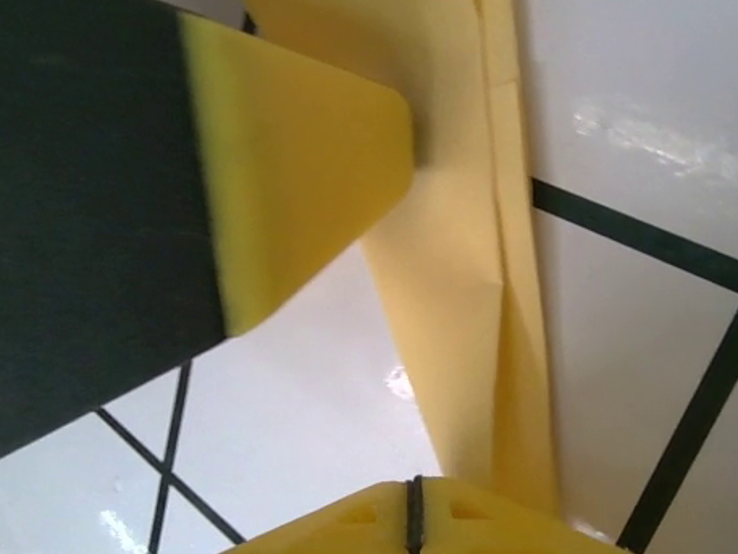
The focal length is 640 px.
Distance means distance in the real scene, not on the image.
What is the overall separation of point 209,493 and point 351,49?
107 millimetres

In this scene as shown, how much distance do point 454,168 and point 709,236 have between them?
0.038 metres

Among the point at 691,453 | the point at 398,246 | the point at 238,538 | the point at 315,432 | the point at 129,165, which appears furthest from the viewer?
the point at 238,538

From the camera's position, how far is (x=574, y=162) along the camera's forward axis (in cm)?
8.9

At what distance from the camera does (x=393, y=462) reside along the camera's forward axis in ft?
0.387

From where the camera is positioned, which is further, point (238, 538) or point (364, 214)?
point (238, 538)

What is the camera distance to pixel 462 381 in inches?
4.09

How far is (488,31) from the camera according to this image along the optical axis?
9.3 cm

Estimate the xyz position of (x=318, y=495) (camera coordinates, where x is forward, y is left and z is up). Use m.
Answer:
(0.131, 0.010, -0.045)

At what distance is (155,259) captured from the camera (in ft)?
0.219

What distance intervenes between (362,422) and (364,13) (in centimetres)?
7.3

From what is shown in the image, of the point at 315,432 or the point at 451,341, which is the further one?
the point at 315,432

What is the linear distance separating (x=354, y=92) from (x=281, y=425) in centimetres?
7.8

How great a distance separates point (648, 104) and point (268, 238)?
2.07 inches

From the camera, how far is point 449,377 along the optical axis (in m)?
0.106

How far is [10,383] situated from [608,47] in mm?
83

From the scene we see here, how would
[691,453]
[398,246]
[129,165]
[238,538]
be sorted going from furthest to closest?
1. [238,538]
2. [398,246]
3. [691,453]
4. [129,165]

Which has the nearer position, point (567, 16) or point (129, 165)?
point (129, 165)

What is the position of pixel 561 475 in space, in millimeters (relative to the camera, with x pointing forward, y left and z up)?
(98, -30, -31)

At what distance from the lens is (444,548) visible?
69 mm

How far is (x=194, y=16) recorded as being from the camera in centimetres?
6.3

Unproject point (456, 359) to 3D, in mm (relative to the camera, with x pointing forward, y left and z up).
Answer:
(104, -14, -13)

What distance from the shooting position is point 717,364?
3.21 inches
